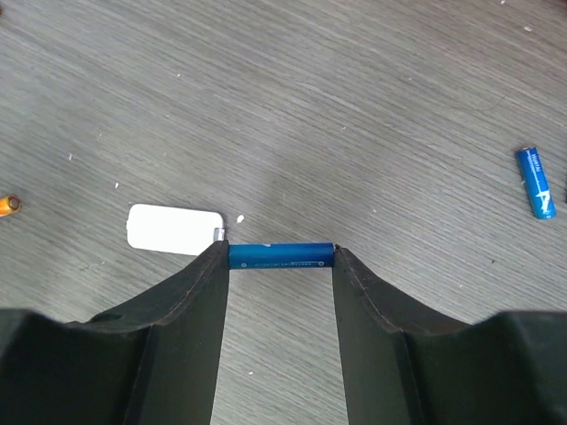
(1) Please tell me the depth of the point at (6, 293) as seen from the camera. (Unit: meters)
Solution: It's roughly 0.229 meters from the lens.
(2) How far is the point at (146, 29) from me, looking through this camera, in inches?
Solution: That's 8.6 inches.
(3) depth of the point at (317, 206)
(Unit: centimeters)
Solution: Looks like 21.7 centimeters.
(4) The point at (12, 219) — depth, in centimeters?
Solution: Close to 22.7 centimeters.
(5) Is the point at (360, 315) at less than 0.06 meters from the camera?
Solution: no
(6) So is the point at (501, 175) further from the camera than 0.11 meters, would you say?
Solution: yes
